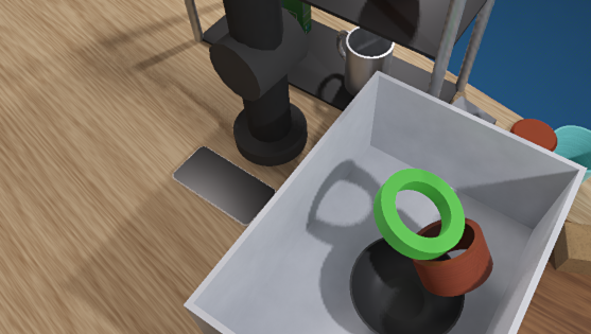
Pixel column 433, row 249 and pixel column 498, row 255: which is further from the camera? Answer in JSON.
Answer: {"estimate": "pixel column 498, row 255"}
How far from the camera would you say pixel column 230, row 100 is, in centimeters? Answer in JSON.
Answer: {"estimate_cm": 91.0}
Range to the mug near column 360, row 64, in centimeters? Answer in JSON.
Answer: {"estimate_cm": 82.2}
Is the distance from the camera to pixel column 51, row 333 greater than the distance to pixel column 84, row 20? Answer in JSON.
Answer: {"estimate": false}
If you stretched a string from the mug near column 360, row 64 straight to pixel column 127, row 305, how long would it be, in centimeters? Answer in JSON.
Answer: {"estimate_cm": 50.3}
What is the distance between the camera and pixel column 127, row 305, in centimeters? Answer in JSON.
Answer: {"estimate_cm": 71.3}
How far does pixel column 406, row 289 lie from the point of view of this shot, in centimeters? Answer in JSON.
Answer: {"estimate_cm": 69.5}
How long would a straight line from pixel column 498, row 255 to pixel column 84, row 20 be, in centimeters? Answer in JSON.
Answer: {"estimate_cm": 89.4}
